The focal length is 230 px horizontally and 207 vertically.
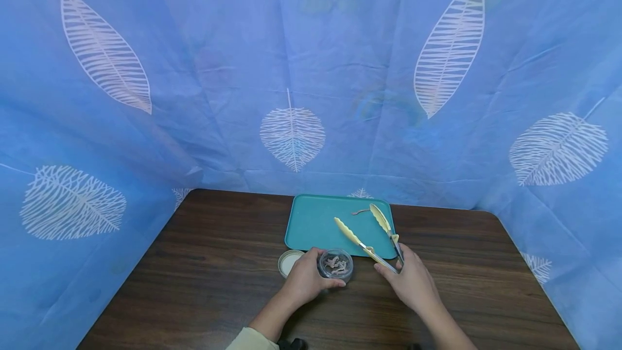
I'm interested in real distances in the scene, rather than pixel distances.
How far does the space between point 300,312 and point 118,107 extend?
24.10 inches

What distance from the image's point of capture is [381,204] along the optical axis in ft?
2.372

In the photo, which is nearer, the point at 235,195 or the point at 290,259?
the point at 290,259

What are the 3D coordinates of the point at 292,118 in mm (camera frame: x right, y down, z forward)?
(-26, -148, 543)

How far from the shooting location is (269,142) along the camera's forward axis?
602 millimetres

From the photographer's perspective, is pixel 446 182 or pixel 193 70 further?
pixel 446 182

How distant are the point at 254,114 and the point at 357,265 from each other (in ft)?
1.647

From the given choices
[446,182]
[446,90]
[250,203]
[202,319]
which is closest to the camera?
[446,90]

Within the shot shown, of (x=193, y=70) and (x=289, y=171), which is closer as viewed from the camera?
(x=193, y=70)

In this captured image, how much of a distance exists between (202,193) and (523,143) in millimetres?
949

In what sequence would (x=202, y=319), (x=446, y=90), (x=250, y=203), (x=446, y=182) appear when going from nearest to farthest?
(x=446, y=90) → (x=202, y=319) → (x=446, y=182) → (x=250, y=203)

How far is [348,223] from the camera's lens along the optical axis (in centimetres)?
71.1

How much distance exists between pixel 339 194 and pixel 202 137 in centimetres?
44.2

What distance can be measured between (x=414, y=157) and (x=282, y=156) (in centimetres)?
33.8

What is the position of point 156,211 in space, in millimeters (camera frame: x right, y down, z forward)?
(-413, 109, 647)

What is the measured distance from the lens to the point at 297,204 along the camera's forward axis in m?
0.738

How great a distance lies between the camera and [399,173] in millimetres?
637

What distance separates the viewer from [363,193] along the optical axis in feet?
2.416

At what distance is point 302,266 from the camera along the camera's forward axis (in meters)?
0.497

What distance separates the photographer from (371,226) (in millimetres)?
706

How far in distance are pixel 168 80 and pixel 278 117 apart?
235mm

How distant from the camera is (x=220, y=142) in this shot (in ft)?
1.948

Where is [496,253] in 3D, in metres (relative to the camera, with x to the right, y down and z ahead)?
(0.518, 0.233, 0.624)
